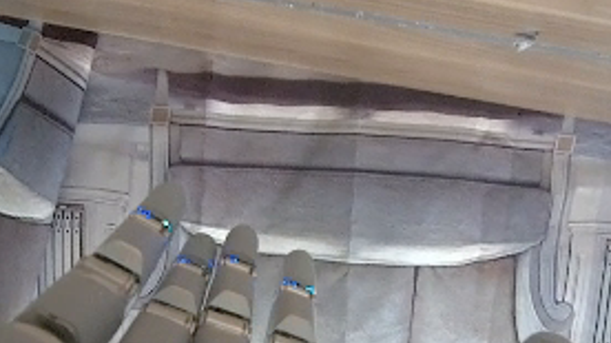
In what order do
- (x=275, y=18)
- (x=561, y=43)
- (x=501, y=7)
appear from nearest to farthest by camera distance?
1. (x=501, y=7)
2. (x=561, y=43)
3. (x=275, y=18)

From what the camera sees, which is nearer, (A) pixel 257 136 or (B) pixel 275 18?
(B) pixel 275 18

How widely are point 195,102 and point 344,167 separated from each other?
0.23 metres

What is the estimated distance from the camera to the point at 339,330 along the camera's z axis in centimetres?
70.3

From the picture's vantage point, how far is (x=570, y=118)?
76.1 centimetres

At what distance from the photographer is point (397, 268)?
716 mm

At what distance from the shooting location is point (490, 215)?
0.75m

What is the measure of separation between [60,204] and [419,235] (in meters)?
0.52

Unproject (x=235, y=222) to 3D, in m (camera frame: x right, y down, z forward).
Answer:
(-0.102, 0.072, 0.721)

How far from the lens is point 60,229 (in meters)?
0.71

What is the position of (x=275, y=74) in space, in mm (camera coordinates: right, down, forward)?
(-42, -119, 727)

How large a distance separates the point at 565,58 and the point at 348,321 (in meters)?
0.41

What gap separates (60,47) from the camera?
0.71 metres

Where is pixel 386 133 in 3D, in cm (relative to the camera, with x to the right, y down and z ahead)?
(11.6, -4.4, 73.2)

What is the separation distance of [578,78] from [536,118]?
0.713 ft

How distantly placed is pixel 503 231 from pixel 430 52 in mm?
325

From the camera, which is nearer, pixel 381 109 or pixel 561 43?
pixel 561 43

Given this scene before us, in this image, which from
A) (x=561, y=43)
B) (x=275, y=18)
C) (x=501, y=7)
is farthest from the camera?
(x=275, y=18)

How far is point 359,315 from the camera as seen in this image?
704 mm

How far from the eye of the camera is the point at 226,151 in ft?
2.38

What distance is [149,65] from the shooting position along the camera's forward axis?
72.9 centimetres

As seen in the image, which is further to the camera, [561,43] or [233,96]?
[233,96]
